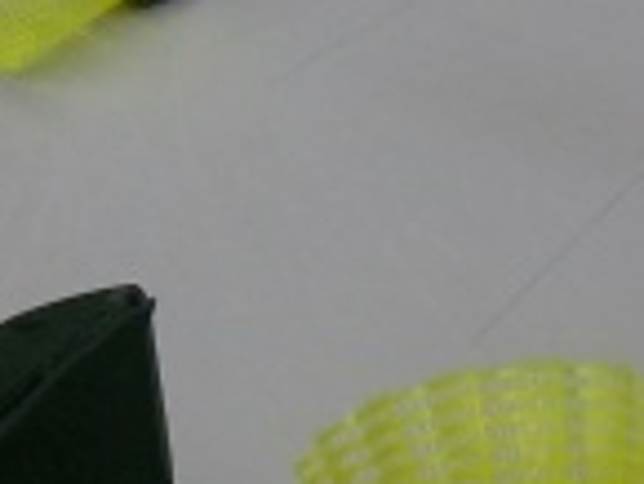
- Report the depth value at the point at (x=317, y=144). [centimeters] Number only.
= 29.2
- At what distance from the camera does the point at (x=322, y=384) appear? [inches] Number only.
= 8.6
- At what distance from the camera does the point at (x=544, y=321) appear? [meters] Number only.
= 0.228
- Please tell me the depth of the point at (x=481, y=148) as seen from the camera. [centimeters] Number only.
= 28.7
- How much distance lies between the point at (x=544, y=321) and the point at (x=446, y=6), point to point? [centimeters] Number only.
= 16.9
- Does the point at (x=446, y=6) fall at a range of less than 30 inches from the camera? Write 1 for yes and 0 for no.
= 1
